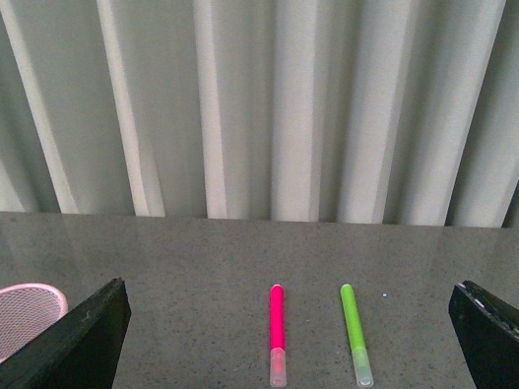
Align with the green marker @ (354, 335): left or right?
Right
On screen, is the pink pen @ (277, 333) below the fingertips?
Yes
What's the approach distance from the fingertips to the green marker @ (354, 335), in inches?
8.6 inches
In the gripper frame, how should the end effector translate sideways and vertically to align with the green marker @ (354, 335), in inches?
4.1 inches to the right, 10.4 inches down
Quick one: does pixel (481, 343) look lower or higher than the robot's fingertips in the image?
Lower
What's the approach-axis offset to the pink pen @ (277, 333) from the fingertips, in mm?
222 millimetres
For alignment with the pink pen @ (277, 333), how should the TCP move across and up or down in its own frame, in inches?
0.8 inches to the right, 10.5 inches down
